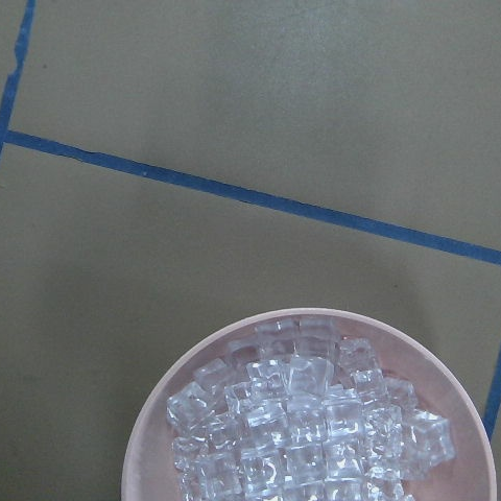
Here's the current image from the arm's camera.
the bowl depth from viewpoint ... 28 cm.
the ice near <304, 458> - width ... 2 cm.
